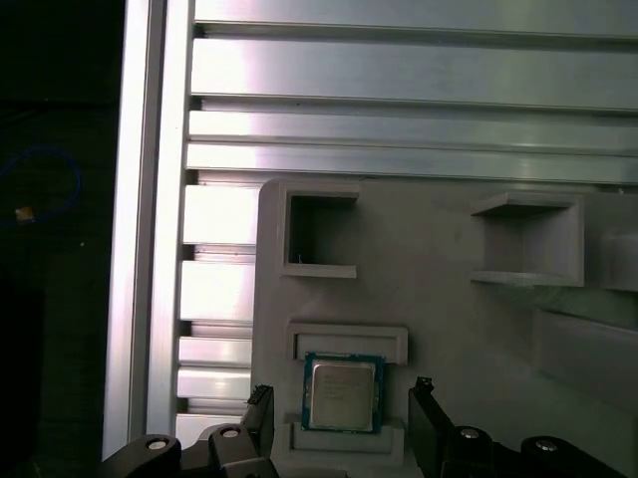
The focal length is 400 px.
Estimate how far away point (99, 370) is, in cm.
106.4
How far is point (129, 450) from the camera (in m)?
0.099
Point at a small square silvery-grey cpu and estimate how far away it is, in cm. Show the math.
Position in the image: (342, 397)
Opposite edges: (340, 431), (345, 355)
Apparent size = sqrt((345 - 340)**2 + (431 - 355)**2) = 76 px
Actual size ~ 3.5 cm
Depth = focal length * actual size / apparent size = 400 * 3.5 / 76 = 18.4 cm
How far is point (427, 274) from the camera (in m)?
0.201
